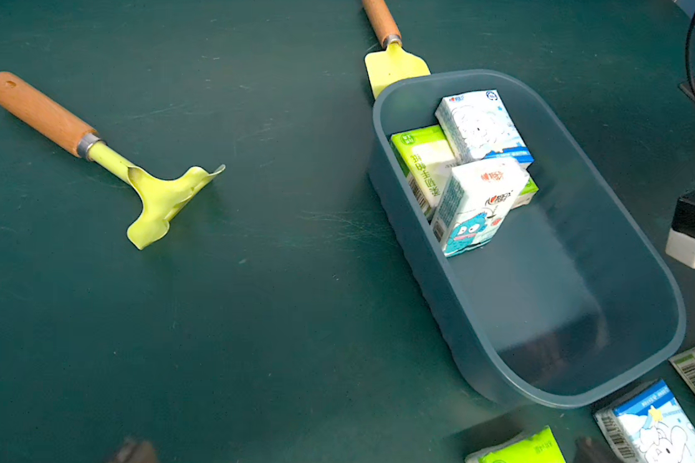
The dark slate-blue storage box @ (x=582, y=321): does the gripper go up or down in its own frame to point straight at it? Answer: down
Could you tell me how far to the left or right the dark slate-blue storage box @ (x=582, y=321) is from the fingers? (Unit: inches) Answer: right 6.5 inches
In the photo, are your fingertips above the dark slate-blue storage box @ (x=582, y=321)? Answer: nope
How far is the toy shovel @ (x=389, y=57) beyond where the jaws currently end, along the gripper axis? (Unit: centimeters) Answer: 35.8 centimeters
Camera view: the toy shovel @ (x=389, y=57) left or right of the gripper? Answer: right
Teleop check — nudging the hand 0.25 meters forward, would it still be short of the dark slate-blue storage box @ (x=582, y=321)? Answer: nope
